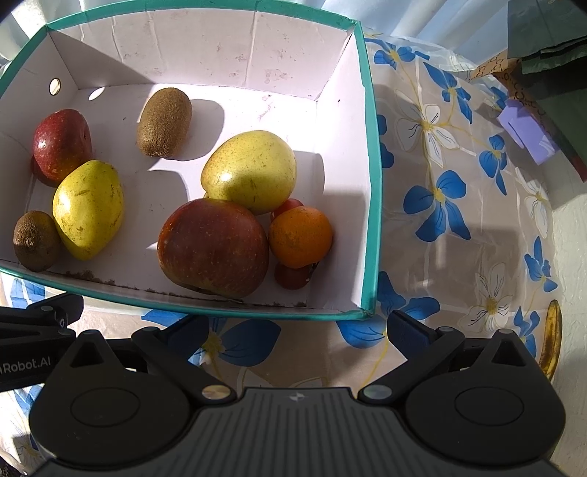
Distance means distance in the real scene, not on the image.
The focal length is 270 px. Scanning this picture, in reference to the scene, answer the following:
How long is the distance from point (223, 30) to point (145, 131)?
0.103 m

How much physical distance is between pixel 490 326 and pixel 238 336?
275mm

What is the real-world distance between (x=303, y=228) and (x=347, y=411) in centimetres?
12.5

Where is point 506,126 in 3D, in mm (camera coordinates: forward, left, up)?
(253, -273, 157)

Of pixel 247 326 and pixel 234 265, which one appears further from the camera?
pixel 247 326

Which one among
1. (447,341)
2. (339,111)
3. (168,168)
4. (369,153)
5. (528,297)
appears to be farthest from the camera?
(528,297)

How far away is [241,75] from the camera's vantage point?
217mm

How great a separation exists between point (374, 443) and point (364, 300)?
8.0 cm

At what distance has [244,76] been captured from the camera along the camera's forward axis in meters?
0.218

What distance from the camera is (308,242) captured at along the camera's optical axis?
16.4 cm

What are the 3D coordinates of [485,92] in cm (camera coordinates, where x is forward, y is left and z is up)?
(34.7, -34.1, 27.9)

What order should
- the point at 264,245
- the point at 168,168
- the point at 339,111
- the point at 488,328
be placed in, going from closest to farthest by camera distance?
the point at 264,245, the point at 339,111, the point at 168,168, the point at 488,328

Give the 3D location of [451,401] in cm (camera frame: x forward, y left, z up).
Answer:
(4.5, -3.3, -3.3)

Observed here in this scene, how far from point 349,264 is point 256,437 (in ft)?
0.368

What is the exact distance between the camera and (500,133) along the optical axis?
322 millimetres

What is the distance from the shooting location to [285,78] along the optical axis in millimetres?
222

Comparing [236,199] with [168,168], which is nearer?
[236,199]

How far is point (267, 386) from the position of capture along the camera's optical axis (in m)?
0.193

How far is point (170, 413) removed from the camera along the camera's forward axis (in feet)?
0.139

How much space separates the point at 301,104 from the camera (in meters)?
0.245

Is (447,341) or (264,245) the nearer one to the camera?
(447,341)

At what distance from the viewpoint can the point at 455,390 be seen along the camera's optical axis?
0.048 m

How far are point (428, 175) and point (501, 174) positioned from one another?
0.537 feet
